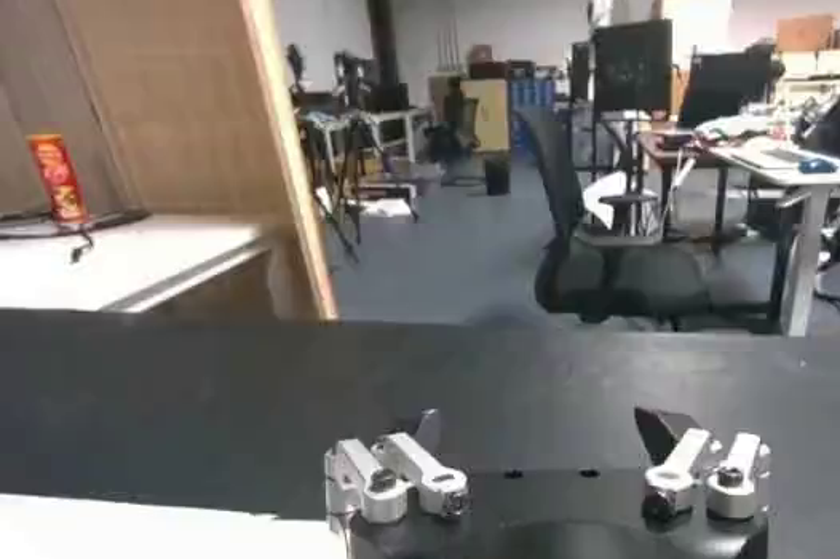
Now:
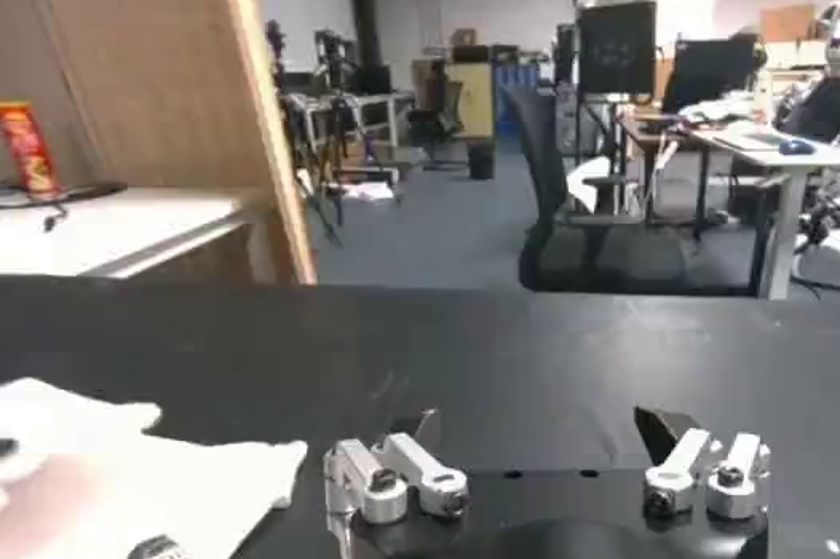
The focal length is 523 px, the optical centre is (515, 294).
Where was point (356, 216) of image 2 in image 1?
[375, 234]
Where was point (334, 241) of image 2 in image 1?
[353, 260]
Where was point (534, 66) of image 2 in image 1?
[549, 82]
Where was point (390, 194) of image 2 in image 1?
[408, 210]
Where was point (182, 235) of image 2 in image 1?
[203, 264]
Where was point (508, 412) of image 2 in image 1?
[524, 465]
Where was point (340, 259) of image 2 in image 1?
[359, 279]
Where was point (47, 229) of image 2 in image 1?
[74, 260]
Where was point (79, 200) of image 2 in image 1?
[105, 228]
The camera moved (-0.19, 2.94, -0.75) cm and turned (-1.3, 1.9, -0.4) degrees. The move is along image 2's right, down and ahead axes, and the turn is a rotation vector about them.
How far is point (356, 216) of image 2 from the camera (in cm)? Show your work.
Match in image 1: (375, 234)
Lens distortion: small
With the camera's turn undone = (375, 234) rotated by (1.3, -1.9, 0.4) degrees = (356, 220)
Disparity in y = 220 - 216 = 4 px, too small to triangulate
Estimated depth ≈ 414.6 cm
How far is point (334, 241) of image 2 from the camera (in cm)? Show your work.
Match in image 1: (353, 260)
Lens distortion: small
With the camera's turn undone = (353, 260) rotated by (1.3, -1.9, 0.4) degrees = (334, 246)
Disparity in y = 246 - 241 = 5 px, too small to triangulate
Estimated depth ≈ 359.5 cm
